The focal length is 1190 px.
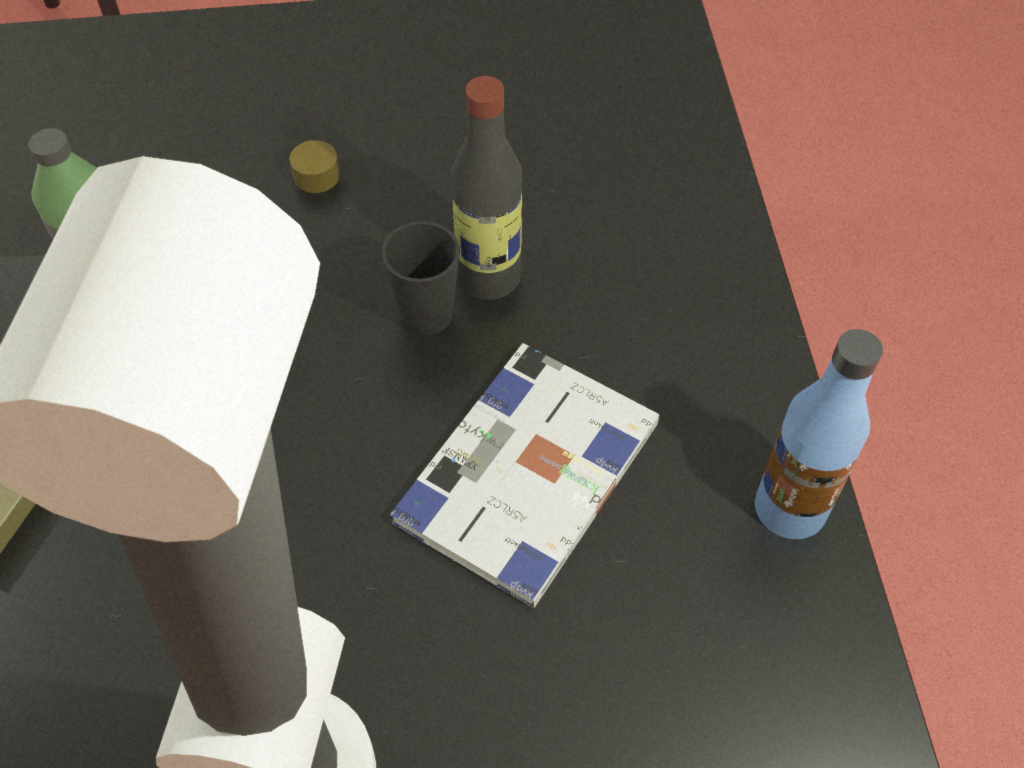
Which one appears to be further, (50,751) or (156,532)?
(50,751)

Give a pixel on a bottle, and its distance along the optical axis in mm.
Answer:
(487, 197), 988 mm

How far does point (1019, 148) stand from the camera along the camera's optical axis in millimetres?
2083

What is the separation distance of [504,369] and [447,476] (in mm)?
117

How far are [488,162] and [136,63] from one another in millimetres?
519

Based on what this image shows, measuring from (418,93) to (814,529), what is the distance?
618mm

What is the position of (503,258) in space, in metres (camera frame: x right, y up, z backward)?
(-0.008, 0.112, -1.059)

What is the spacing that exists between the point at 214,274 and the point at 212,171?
0.039 metres

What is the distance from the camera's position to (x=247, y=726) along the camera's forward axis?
2.133 ft

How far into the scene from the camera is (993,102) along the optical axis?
84.45 inches

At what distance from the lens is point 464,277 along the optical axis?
1.092 metres

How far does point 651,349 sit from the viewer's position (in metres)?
1.074

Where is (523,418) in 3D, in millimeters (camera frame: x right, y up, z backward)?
(10, -29, -1016)

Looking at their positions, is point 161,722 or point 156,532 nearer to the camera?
point 156,532

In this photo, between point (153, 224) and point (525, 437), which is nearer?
point (153, 224)

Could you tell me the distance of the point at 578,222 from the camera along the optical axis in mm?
1156

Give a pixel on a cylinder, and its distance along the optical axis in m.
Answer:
(314,166), 1.160 m

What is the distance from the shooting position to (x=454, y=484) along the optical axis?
3.217 ft

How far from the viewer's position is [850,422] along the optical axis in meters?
0.839
